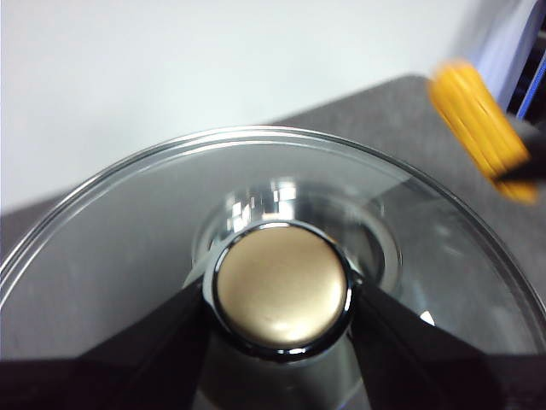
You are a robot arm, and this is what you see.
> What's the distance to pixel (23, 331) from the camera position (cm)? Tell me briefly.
Pixel (23, 331) lies at roughly 16.4 cm from the camera.
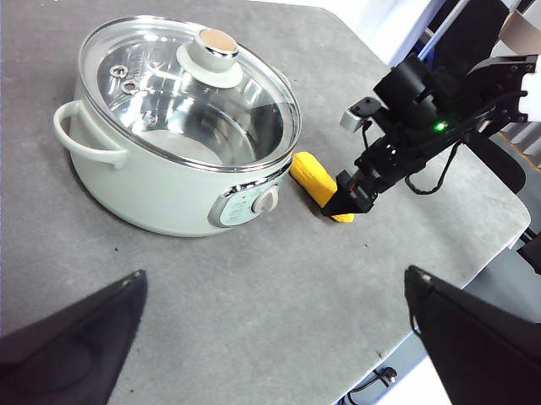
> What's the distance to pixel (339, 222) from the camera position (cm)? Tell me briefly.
Pixel (339, 222) lies at roughly 58.4 cm from the camera.
